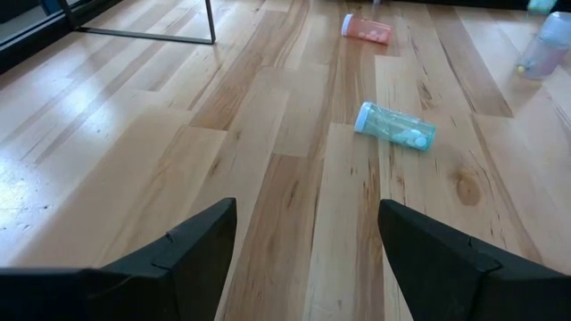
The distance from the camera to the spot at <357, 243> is 7.3 in.
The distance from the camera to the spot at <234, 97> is 11.5 in.
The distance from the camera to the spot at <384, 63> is 13.5 in.
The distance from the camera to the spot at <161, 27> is 15.8 in.
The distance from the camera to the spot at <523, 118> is 10.8 in.
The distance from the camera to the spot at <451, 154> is 9.5 in.
